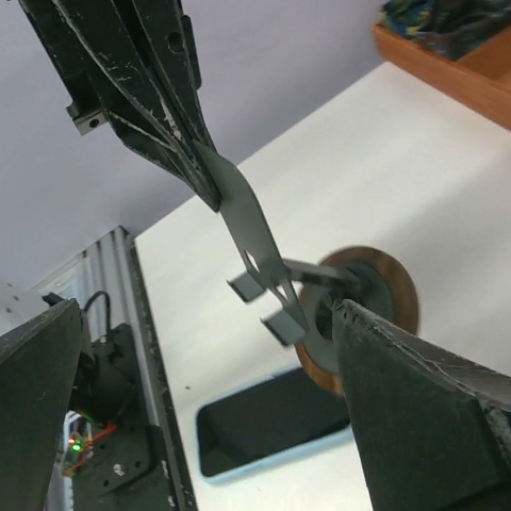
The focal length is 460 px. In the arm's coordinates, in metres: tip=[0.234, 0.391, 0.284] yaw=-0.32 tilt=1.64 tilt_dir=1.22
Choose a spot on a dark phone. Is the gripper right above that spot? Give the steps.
Dark phone: at (283, 412)
Spot straight below the gripper: below the image
Gap right in the image: about -0.074 m
Gap up in the image: about 0.086 m
Image right, in the arm's axes = (cos(yaw), sin(yaw)) = (cos(-0.32), sin(-0.32)) = (0.949, -0.315)
Image up, in the arm's axes = (-sin(yaw), cos(yaw)) = (0.315, 0.949)
Move = gap right * image right + gap up * image up = -0.074 * (0.949, -0.315) + 0.086 * (0.315, 0.949) = (-0.043, 0.105) m
Goal = tip + move = (0.234, 0.391) + (-0.043, 0.105) = (0.191, 0.496) m
Length of the move = sqrt((-0.043)^2 + 0.105^2) = 0.113 m
Lined up (within 0.02 m)? 0.113 >= 0.02, so no
